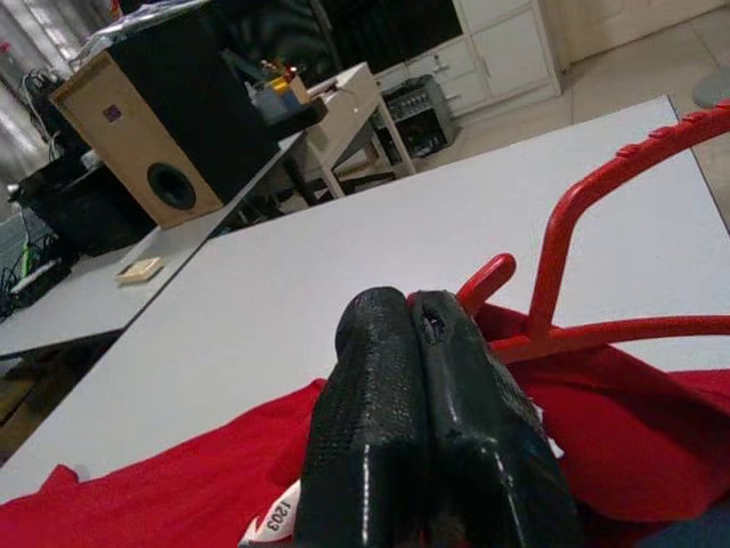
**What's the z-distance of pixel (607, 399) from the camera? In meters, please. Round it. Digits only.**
0.12

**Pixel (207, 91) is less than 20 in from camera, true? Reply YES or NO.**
NO

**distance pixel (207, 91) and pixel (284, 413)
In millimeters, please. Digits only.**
765

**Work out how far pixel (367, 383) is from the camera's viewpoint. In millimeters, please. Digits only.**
63

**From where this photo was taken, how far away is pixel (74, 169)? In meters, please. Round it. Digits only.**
1.03

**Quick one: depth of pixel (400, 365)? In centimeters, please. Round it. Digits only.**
7

